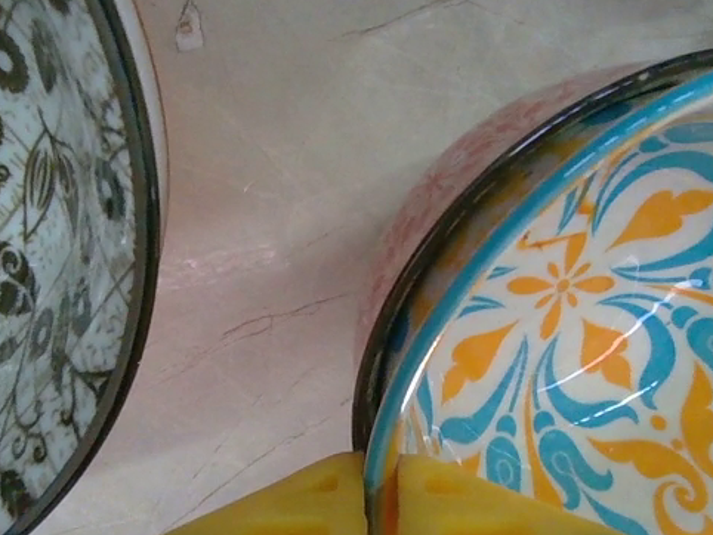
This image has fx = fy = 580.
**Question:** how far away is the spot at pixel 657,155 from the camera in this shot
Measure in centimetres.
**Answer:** 10.6cm

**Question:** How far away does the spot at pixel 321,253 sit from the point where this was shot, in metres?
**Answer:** 0.140m

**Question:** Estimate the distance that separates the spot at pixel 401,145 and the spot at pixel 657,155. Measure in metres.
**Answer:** 0.054m

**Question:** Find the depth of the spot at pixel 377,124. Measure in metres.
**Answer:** 0.130m

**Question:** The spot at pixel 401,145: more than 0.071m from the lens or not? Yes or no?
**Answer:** yes

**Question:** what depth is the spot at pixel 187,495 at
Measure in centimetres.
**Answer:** 16.2cm

